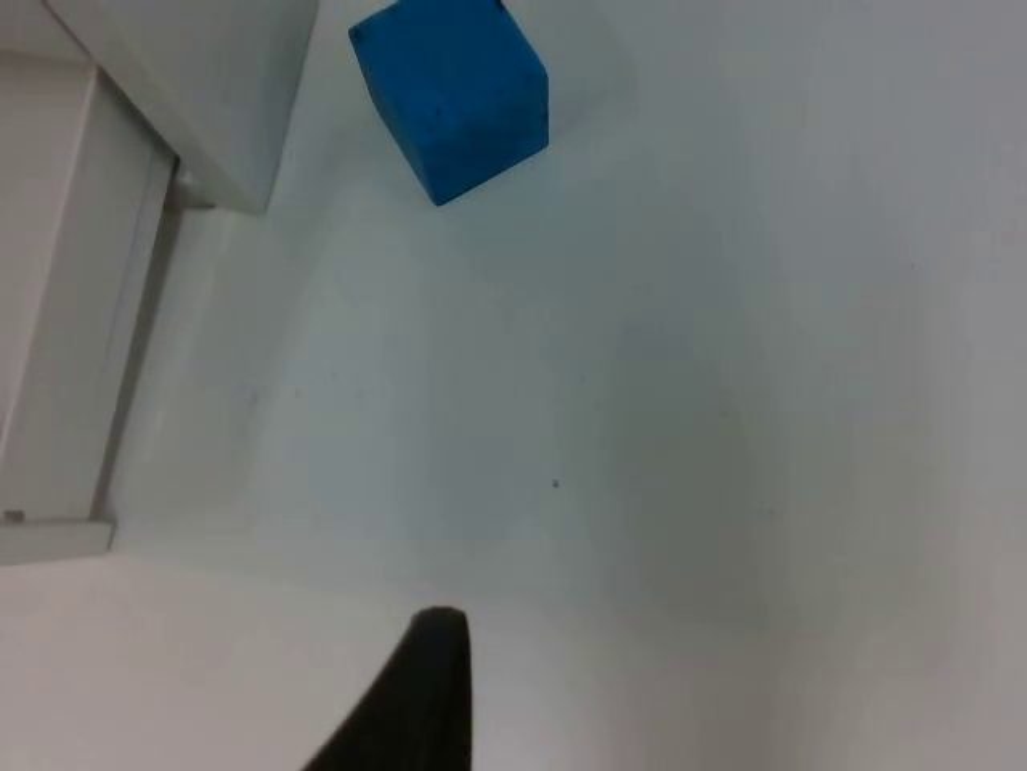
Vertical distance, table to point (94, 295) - 5.3 centimetres
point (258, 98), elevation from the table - 3.3 centimetres
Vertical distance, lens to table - 33.5 centimetres
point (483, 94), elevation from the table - 5.0 centimetres
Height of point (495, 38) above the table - 5.0 centimetres
